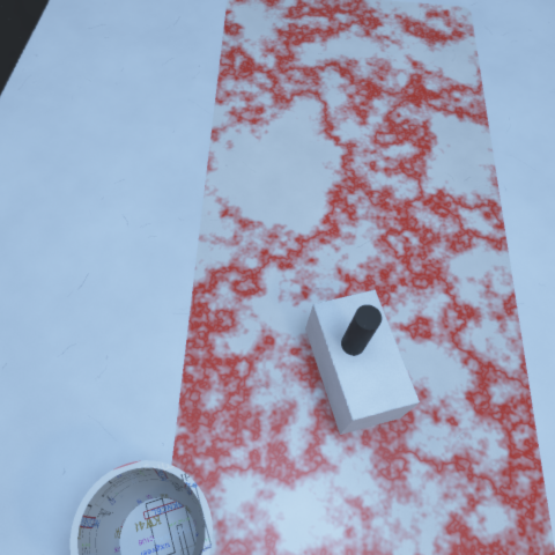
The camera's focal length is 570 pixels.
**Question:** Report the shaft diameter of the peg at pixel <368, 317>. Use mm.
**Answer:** 14

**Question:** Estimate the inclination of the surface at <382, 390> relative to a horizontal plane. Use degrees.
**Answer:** 0

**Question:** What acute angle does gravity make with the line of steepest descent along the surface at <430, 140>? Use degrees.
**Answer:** 90

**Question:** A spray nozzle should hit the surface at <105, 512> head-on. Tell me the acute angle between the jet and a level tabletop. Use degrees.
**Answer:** 7

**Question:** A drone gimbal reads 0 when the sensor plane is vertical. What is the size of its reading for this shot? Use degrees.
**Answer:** 63

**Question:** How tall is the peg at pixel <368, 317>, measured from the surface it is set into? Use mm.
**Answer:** 43

